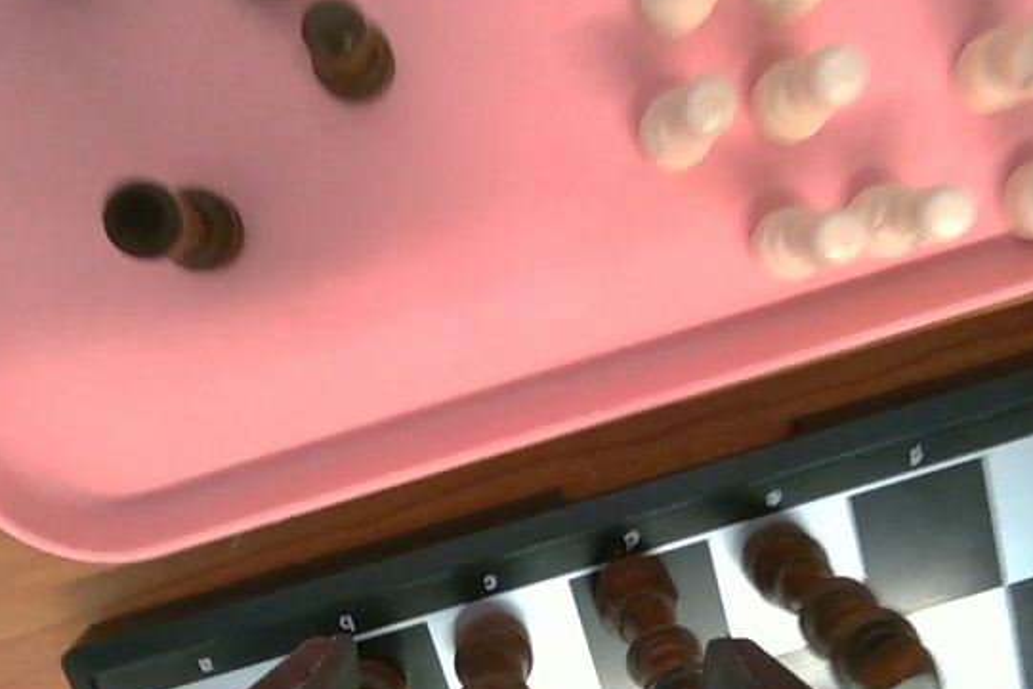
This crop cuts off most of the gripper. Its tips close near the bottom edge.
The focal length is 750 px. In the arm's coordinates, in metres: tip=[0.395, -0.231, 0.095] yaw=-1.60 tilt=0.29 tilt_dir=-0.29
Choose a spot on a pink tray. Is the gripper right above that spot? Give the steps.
Pink tray: at (468, 281)
Spot straight below the gripper: (509, 532)
Error right in the image ≈ -0.008 m
Error up in the image ≈ 0.053 m
Image right, in the arm's axes = (cos(yaw), sin(yaw)) = (cos(-1.60), sin(-1.60)) = (-0.029, -1.000)
Image up, in the arm's axes = (-sin(yaw), cos(yaw)) = (1.000, -0.029)
Move = error right · image right + error up · image up = -0.008 · (-0.029, -1.000) + 0.053 · (1.000, -0.029) = (0.053, 0.006) m
Target = tip + move = (0.395, -0.231) + (0.053, 0.006) = (0.448, -0.225) m
Distance to move = √(0.053² + 0.006²) = 0.053 m
Lined up (within 0.02 m)? 0.053 ≥ 0.02, so no
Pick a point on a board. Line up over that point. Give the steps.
Board: at (986, 506)
Spot straight below the gripper: (509, 532)
Error right in the image ≈ 0.105 m
Error up in the image ≈ 0.004 m
Image right, in the arm's axes = (cos(yaw), sin(yaw)) = (cos(-1.60), sin(-1.60)) = (-0.029, -1.000)
Image up, in the arm's axes = (-sin(yaw), cos(yaw)) = (1.000, -0.029)
Move = error right · image right + error up · image up = 0.105 · (-0.029, -1.000) + 0.004 · (1.000, -0.029) = (0.001, -0.105) m
Target = tip + move = (0.395, -0.231) + (0.001, -0.105) = (0.396, -0.336) m
Distance to move = √(0.001² + (-0.105)²) = 0.105 m
Already lined up (within 0.02 m)? 0.105 ≥ 0.02, so no
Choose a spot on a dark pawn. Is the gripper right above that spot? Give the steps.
Dark pawn: at (634, 592)
Spot straight below the gripper: (509, 532)
Error right in the image ≈ 0.024 m
Error up in the image ≈ -0.008 m
Image right, in the arm's axes = (cos(yaw), sin(yaw)) = (cos(-1.60), sin(-1.60)) = (-0.029, -1.000)
Image up, in the arm's axes = (-sin(yaw), cos(yaw)) = (1.000, -0.029)
Move = error right · image right + error up · image up = 0.024 · (-0.029, -1.000) + (-0.008) · (1.000, -0.029) = (-0.009, -0.024) m
Target = tip + move = (0.395, -0.231) + (-0.009, -0.024) = (0.386, -0.255) m
Distance to move = √((-0.009)² + (-0.024)²) = 0.026 m
Lined up (within 0.02 m)? 0.026 ≥ 0.02, so no
